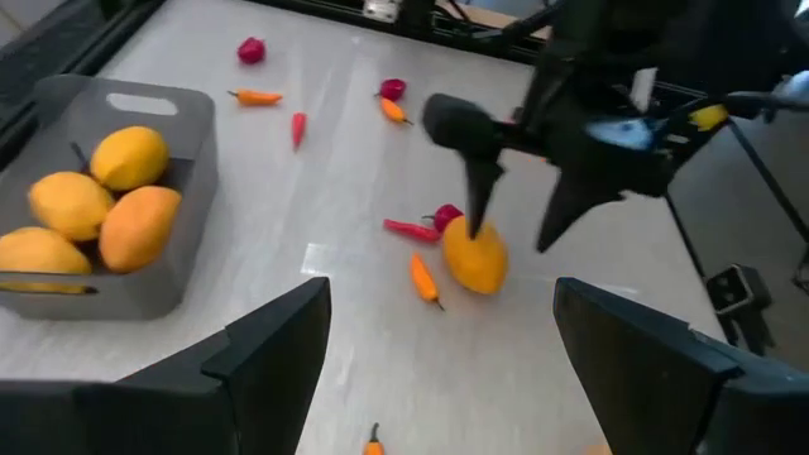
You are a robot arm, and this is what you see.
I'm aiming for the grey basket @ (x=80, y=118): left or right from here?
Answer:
Left.
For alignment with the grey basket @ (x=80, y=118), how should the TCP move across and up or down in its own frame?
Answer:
Left: 30.7cm / up: 2.7cm.
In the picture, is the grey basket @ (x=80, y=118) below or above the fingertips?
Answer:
Above.
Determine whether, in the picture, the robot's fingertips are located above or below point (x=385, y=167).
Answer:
Below.
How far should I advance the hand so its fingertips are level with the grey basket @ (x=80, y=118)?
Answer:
28.1cm.
